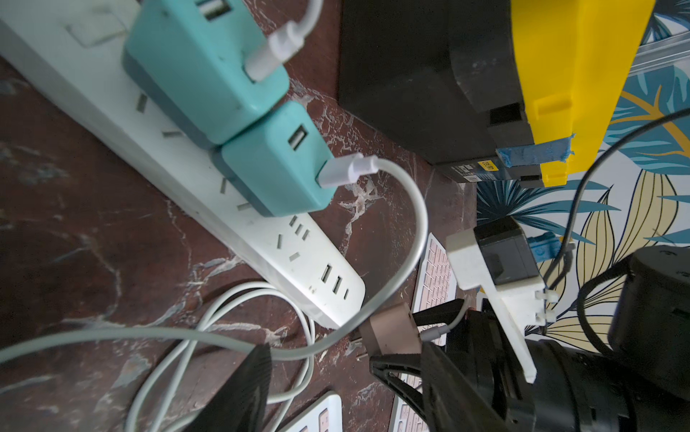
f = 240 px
I need to know whether the brown charger at pixel [392, 329] is less than 20 cm from the hand's fingertips.
(A) No (B) Yes
B
